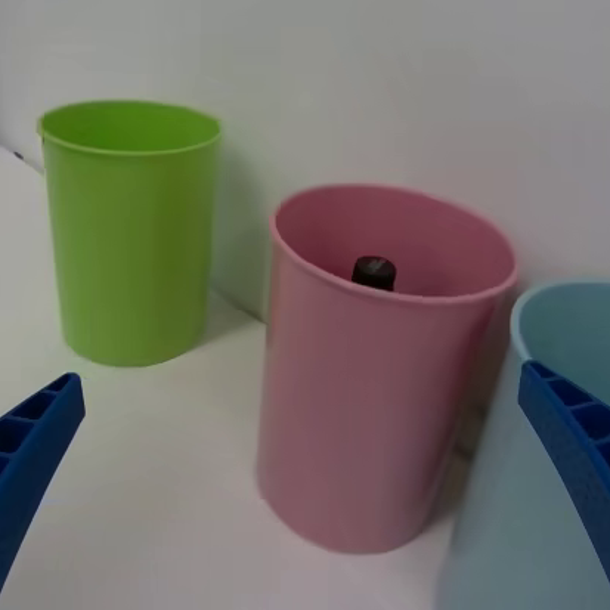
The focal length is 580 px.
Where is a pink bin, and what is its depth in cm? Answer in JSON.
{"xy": [369, 393], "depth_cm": 34.6}
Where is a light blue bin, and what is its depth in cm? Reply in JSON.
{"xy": [542, 572], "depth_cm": 27.6}
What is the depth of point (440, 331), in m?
0.324
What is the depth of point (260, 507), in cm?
43.9
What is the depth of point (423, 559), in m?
0.415
